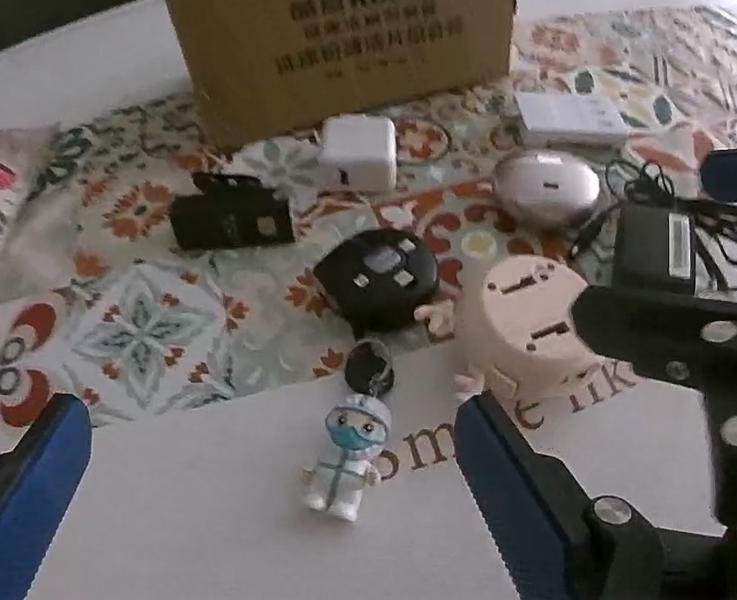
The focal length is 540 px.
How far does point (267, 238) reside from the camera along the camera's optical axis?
292mm

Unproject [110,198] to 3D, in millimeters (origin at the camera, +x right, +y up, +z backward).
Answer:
(-174, 68, -334)

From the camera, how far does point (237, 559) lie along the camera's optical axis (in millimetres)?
198

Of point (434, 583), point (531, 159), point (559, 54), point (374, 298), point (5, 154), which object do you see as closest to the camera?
point (434, 583)

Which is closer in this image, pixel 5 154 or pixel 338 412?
pixel 338 412

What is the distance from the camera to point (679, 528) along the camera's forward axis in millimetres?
193

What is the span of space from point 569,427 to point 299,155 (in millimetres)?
235

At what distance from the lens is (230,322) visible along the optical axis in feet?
0.878

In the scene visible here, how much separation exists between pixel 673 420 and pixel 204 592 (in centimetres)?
21.7

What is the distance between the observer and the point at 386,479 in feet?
0.711

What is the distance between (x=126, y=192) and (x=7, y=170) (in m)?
0.090

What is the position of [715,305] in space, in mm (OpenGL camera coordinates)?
(74, -3, -97)

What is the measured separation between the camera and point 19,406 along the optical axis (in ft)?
0.785

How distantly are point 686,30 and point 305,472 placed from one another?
0.550 meters

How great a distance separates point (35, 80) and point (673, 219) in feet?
1.940

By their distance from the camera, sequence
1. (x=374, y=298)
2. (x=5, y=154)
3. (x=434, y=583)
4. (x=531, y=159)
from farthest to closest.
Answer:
(x=5, y=154), (x=531, y=159), (x=374, y=298), (x=434, y=583)

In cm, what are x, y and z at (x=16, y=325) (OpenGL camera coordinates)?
(-20.5, -1.8, -27.1)

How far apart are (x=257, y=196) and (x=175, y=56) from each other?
0.277 m

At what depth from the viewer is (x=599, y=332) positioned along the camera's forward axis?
12.7cm

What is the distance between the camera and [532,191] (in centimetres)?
27.6

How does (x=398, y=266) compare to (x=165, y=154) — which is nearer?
(x=398, y=266)

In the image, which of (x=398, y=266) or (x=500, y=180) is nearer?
(x=398, y=266)

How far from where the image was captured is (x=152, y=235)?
1.011 ft
